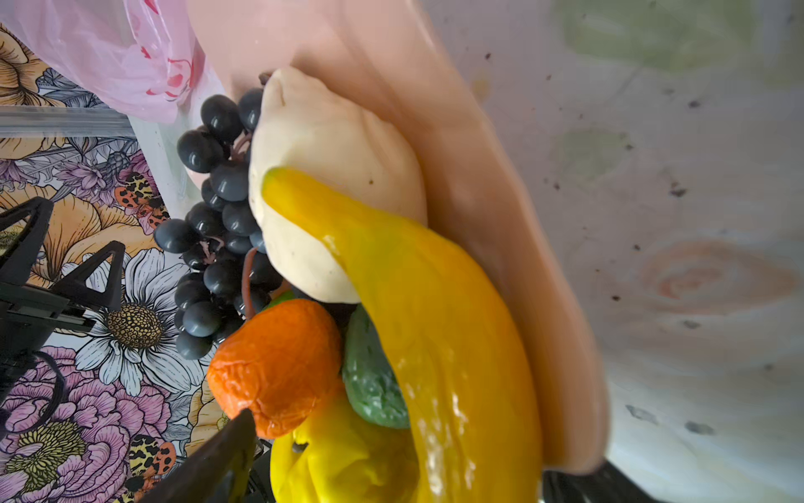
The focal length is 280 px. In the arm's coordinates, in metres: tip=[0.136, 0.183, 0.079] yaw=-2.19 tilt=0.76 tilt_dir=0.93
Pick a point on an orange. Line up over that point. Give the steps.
Orange: at (274, 365)
Going straight down, the gripper lands at: (488, 324)
Gap right in the picture ≈ -0.038 m
Gap up in the picture ≈ 0.014 m (as if seen from straight overhead; perspective puts the point's pixel below the landing spot)
Picture right, in the arm's axes = (cos(yaw), sin(yaw)) = (cos(-2.19), sin(-2.19)) = (-0.580, -0.814)
Picture up, in the arm's axes = (-sin(yaw), cos(yaw)) = (0.814, -0.580)
Move = gap right · picture right + gap up · picture up = -0.038 · (-0.580, -0.814) + 0.014 · (0.814, -0.580) = (0.033, 0.023) m
Goal = tip + move = (0.136, 0.183) + (0.033, 0.023) = (0.169, 0.206) m
Distance to move = √(0.033² + 0.023²) = 0.040 m
Lined up to begin with (within 0.02 m)? 0.040 ≥ 0.02, so no
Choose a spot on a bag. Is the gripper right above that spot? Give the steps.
Bag: at (124, 47)
Going straight down, the gripper lands at: (488, 324)
Gap right in the picture ≈ -0.395 m
Gap up in the picture ≈ 0.147 m
Picture right, in the arm's axes = (cos(yaw), sin(yaw)) = (cos(-2.19), sin(-2.19)) = (-0.580, -0.814)
Picture up, in the arm's axes = (-sin(yaw), cos(yaw)) = (0.814, -0.580)
Move = gap right · picture right + gap up · picture up = -0.395 · (-0.580, -0.814) + 0.147 · (0.814, -0.580) = (0.349, 0.236) m
Goal = tip + move = (0.136, 0.183) + (0.349, 0.236) = (0.485, 0.419) m
Distance to move = √(0.349² + 0.236²) = 0.421 m
Lined up (within 0.02 m)? 0.421 ≥ 0.02, so no
